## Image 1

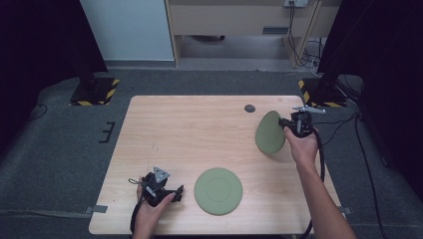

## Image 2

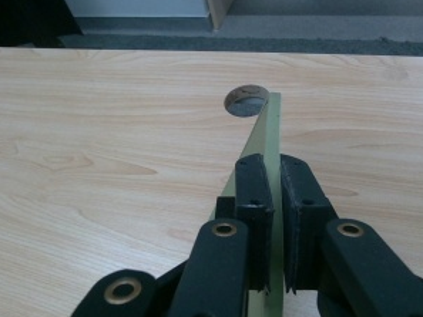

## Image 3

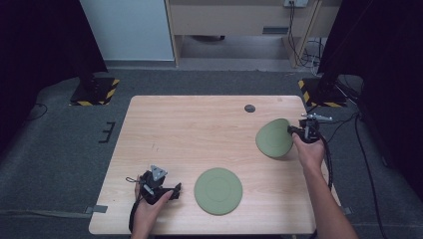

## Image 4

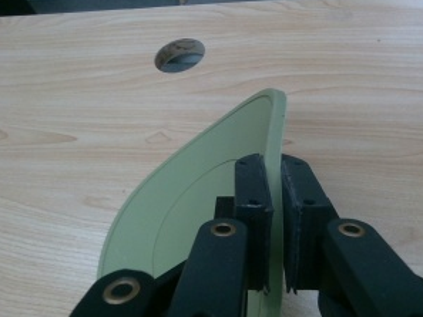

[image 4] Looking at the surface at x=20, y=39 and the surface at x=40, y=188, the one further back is the surface at x=20, y=39.
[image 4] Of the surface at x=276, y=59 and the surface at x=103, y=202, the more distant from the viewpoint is the surface at x=276, y=59.
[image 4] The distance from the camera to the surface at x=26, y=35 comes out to 39 cm.
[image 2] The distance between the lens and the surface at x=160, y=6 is 150 cm.
